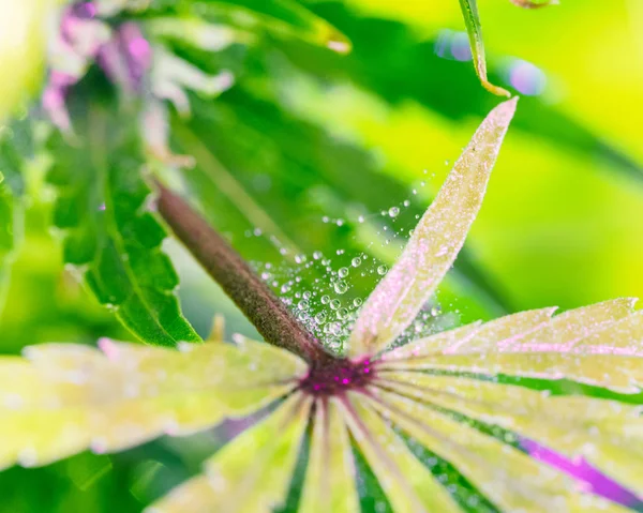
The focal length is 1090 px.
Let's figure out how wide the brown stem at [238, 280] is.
3 millimeters
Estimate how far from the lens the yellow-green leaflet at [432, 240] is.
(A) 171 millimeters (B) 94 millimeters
B
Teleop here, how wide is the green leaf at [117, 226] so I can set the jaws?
11 millimeters
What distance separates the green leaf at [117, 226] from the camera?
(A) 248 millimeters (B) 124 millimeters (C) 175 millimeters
B
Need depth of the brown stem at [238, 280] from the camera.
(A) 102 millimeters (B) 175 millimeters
A
